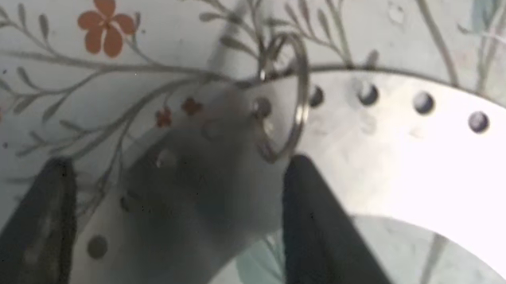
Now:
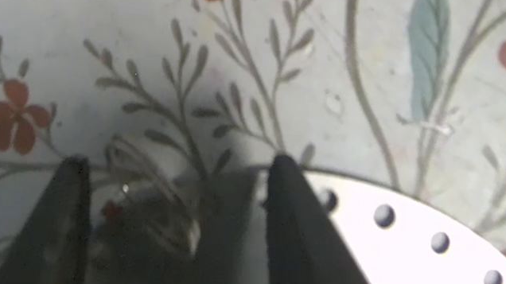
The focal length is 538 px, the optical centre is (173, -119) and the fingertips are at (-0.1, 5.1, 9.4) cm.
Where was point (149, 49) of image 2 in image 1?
out of view
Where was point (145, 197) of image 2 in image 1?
[222, 95]
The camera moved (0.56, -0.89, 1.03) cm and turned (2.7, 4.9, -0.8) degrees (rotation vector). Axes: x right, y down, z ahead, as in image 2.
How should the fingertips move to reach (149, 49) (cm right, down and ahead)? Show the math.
In image 1: out of view, so can't triangulate
Estimated depth ≈ 11.1 cm
Right of the camera ≈ -0.5 cm
Down from the camera ≈ 3.2 cm
Offset = (right, down, depth) - fingertips = (-0.5, 3.2, 11.1) - (-0.1, 5.1, 9.4) = (-0.4, -1.9, 1.7) cm
If I closed now, would that point be between the fingertips? no
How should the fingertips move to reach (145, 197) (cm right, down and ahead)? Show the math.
In image 1: (222, 95)
Lens distortion: small
Corrected for the turn = (222, 95) rotated by (-2.7, -4.9, 0.8) degrees = (173, 124)
Parallax in y = 124 - 197 = -73 px
Pixels from centre = 124 - (-119) = 243 px
Depth = (focal length * move down - pixels from centre * move ahead) / parallax = (538 * (-0.89) - 243 * 1.03) / (-73) = (-478.82 - 250.29) / (-73) = -729.11 / (-73) = 10.0 cm
Right of the camera ≈ -0.5 cm
Down from the camera ≈ 5.5 cm
Offset = (right, down, depth) - fingertips = (-0.5, 5.5, 10.0) - (-0.1, 5.1, 9.4) = (-0.4, 0.4, 0.6) cm
If I closed now, would that point be between the fingertips? yes
